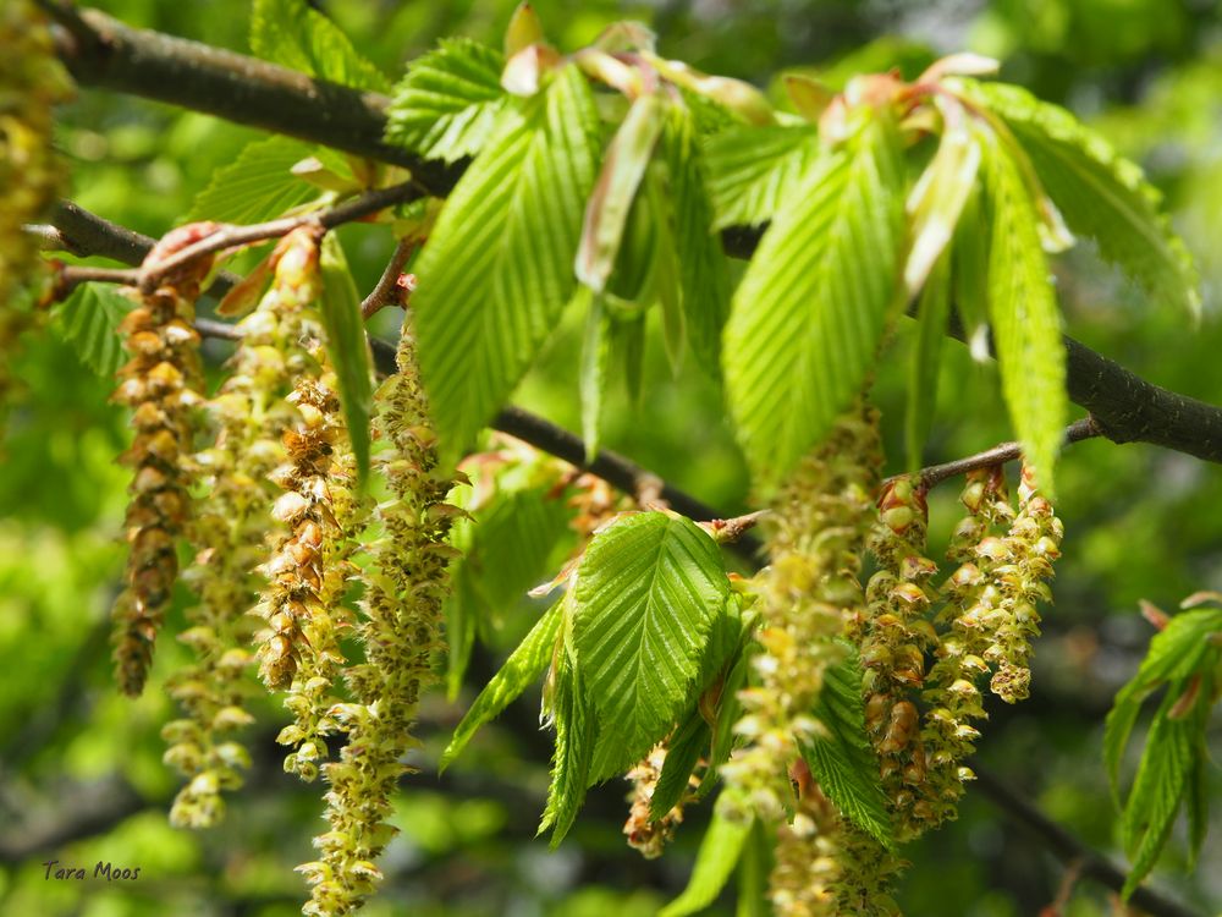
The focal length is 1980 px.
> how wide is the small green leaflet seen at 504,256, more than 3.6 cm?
no
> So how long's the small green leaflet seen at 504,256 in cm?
3.9 cm
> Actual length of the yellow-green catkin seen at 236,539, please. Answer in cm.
5.6 cm
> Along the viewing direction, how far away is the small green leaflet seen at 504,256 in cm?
19.1 cm
